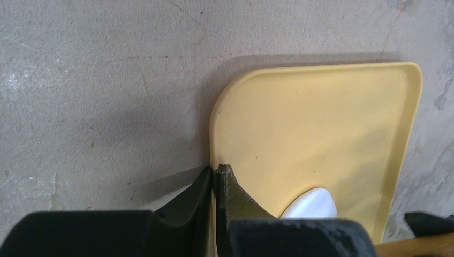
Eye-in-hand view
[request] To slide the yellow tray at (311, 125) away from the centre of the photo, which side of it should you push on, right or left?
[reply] left
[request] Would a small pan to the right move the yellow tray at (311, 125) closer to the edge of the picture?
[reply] no
